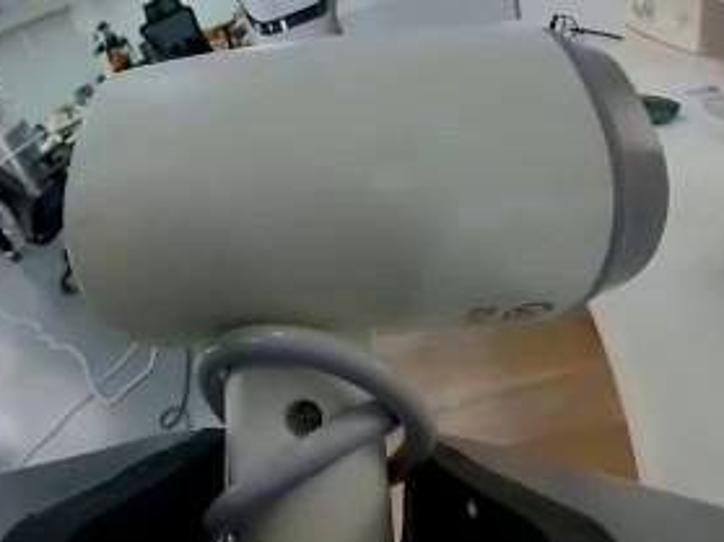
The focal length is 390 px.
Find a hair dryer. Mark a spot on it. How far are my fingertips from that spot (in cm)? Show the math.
Where the fingertips would meet: pixel (281, 428), depth ≈ 10.7 cm
Hair dryer: pixel (349, 193), depth ≈ 7.0 cm
Ahead = object depth − fingertip depth = 7.0 − 10.7 = -3.7 cm
Right of the fingertips ≈ 1.5 cm
Down from the fingertips ≈ -6.2 cm
Straight-line distance = √(ahead² + right² + down²) = √((-3.7)² + 1.5² + (-6.2)²) = 7.4 cm
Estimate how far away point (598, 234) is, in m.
0.069
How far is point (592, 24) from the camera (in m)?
0.433
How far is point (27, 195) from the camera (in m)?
1.701
